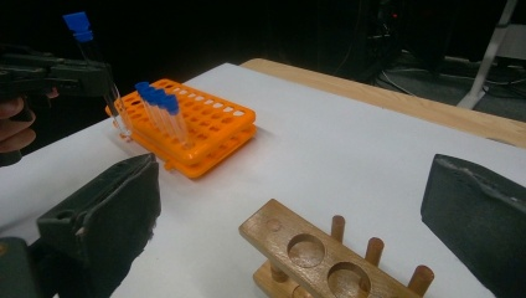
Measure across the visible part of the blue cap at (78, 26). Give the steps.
Physical span ≈ 1.5 cm
Edges: (71, 30), (88, 21)
Apparent span = √((88 − 71)² + (30 − 21)²) = 19 px
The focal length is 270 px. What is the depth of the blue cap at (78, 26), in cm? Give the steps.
Distance from the camera = focal length × physical span / apparent span = 270 × 1.5 / 19 = 21.3 cm
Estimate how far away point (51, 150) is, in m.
0.45
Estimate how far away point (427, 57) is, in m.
1.58
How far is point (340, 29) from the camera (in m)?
1.43
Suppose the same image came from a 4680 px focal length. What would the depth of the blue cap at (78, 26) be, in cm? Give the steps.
Distance from the camera = focal length × physical span / apparent span = 4680 × 1.5 / 19 = 369.5 cm
